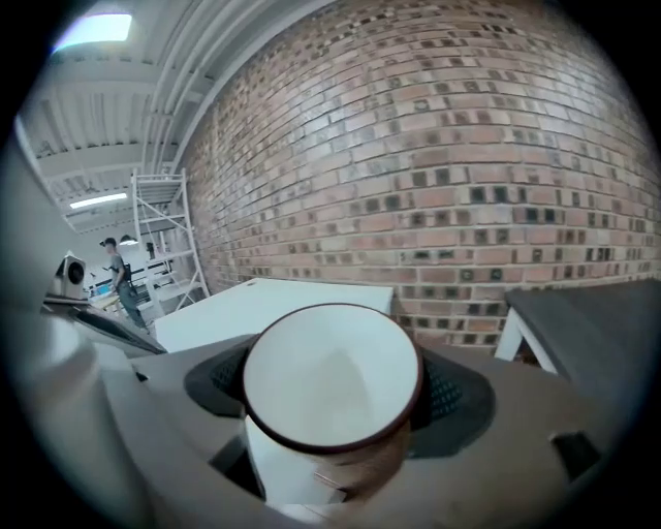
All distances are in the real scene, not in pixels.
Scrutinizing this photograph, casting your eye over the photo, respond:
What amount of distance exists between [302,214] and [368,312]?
61.5 centimetres

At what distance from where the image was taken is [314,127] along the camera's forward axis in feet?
1.660

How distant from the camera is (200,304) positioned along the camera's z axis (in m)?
0.585

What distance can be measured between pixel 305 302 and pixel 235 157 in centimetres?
96.9

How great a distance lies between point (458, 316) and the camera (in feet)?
1.418

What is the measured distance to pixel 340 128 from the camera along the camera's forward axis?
0.463m

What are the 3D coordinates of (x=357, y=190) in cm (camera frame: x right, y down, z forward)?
(8.9, -24.3, 50.3)

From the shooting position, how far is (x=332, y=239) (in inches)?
23.73

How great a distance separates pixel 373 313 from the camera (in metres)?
0.090

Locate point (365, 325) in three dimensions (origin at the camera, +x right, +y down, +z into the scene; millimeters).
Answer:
(20, 38, 87)

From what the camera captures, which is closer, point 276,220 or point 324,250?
point 324,250

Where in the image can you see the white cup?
(334, 373)

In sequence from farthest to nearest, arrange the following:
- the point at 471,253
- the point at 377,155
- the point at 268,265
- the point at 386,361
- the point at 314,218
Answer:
the point at 268,265
the point at 314,218
the point at 377,155
the point at 471,253
the point at 386,361

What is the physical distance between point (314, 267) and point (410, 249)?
39.8 cm

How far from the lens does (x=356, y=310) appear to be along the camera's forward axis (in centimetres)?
9.4

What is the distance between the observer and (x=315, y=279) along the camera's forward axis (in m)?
0.696

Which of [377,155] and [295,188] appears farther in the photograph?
[295,188]

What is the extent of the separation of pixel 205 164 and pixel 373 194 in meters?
1.497
